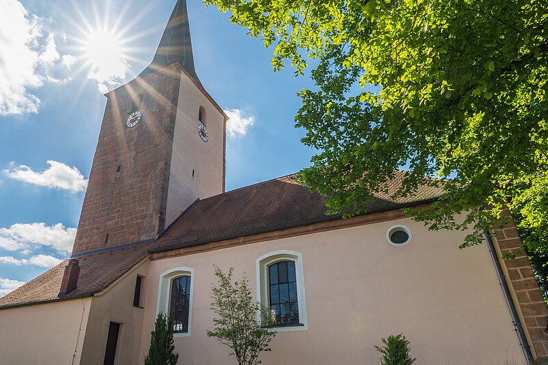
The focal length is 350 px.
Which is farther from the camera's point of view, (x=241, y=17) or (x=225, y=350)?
(x=225, y=350)

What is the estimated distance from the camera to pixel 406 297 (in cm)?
951

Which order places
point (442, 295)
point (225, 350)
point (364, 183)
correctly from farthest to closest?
point (225, 350), point (442, 295), point (364, 183)

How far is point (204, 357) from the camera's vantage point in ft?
38.0

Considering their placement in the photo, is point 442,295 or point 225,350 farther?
point 225,350

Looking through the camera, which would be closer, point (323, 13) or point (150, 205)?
point (323, 13)

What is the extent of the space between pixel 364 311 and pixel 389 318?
0.68 meters

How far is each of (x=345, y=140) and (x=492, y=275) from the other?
5.58 metres

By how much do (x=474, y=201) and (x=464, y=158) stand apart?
90cm

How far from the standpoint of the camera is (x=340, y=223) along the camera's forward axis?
1102 centimetres

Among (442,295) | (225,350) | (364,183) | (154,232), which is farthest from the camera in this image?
(154,232)

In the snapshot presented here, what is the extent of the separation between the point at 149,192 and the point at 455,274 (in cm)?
1348

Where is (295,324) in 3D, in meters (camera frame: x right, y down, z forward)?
(0.66, 4.34, 10.68)

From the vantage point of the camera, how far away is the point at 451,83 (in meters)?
5.39

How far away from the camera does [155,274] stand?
1398 cm

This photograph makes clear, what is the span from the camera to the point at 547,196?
8.91 m

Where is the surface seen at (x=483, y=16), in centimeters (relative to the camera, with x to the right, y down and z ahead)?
(310, -246, 513)

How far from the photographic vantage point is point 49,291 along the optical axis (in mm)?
13353

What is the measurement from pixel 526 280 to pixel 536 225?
2720mm

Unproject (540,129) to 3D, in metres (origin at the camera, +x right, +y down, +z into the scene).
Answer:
(5.11, -1.02, 6.59)

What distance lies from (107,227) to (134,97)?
842 cm

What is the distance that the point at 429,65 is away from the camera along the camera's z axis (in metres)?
5.23

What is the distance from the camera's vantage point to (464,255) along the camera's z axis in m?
9.27
